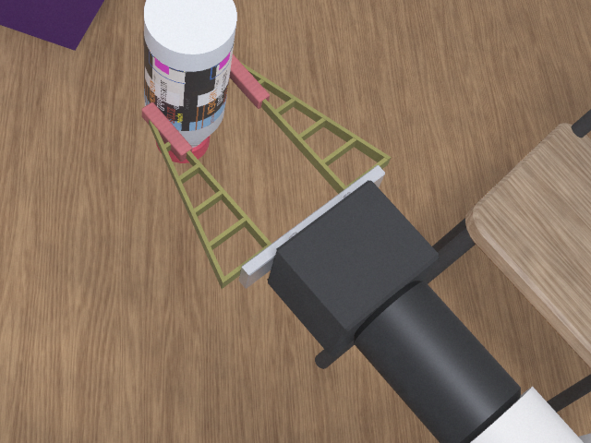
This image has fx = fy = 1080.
Operator: Depth to the bottle seen at (x=189, y=65), please.
Robot: The camera depth at the bottle seen at (x=189, y=65) is 492 mm.
Operator: Depth ordering question: the point at (x=215, y=282) in front of the point at (x=228, y=275) relative to the camera? Return a boolean.
Robot: false
Operator: Compare the depth of the point at (x=169, y=300) and the point at (x=215, y=184). Which is farther?
Robot: Of the pair the point at (x=169, y=300) and the point at (x=215, y=184), the one farther out is the point at (x=169, y=300).
Operator: Identify the one closer to the camera: the point at (x=345, y=257) or the point at (x=161, y=172).
Robot: Looking at the point at (x=345, y=257) and the point at (x=161, y=172), what sits nearer the lens is the point at (x=345, y=257).
